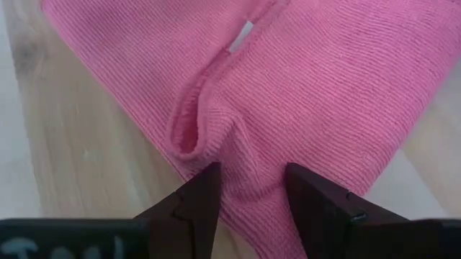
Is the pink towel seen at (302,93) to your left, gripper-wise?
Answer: no
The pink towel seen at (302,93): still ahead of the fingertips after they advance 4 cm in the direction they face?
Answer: no
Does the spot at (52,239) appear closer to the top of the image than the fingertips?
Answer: no
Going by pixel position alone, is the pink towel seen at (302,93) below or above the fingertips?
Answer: above
